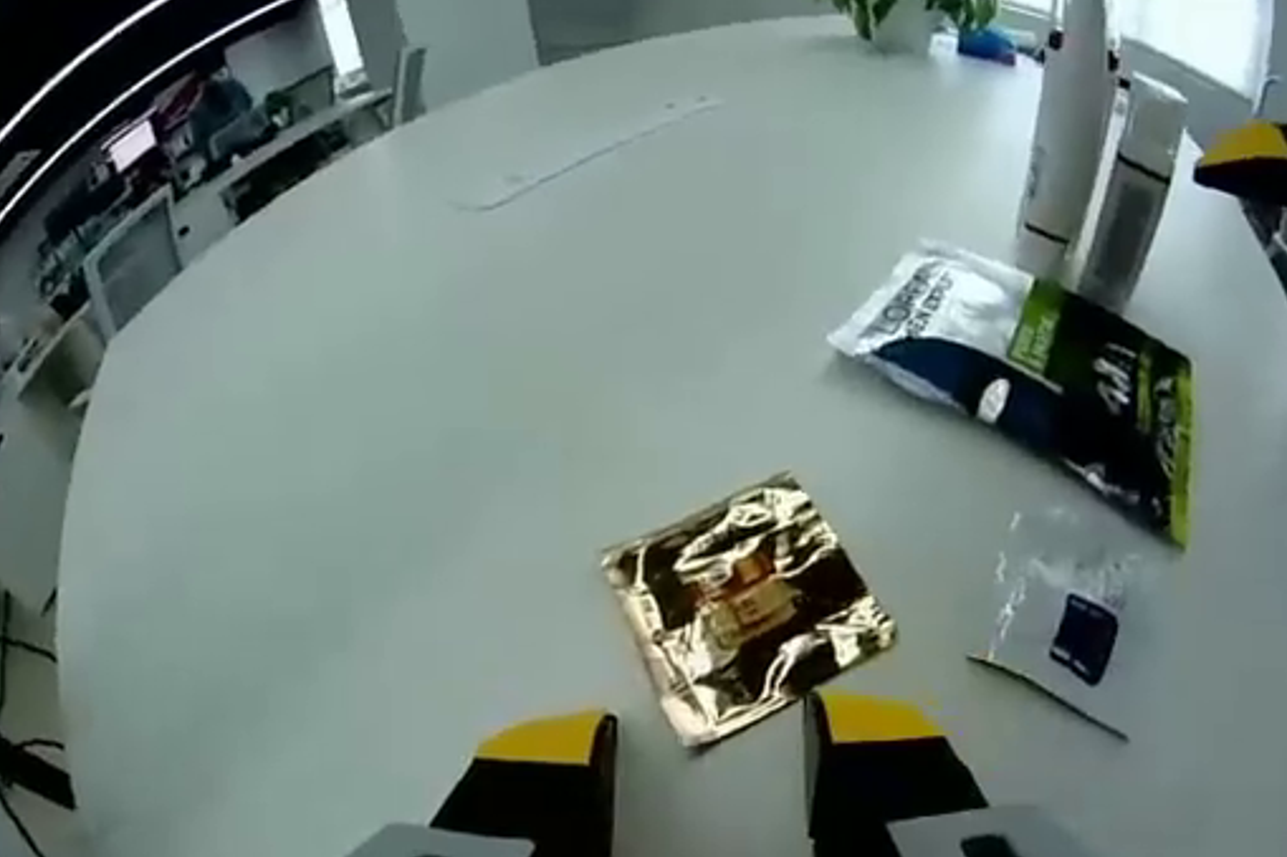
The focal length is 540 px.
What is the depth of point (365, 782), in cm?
11.3
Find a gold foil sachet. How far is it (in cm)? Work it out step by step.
Location: (744, 597)
Edges: (642, 656), (846, 554)
Size in pixels = sqrt((846 - 642)^2 + (656 - 554)^2) = 228 px
Physical size: about 6.4 cm
Distance from the camera = focal length * physical size / size in pixels = 540 * 6.4 / 228 = 15.2 cm
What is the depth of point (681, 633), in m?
0.138
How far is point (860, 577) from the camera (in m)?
0.143
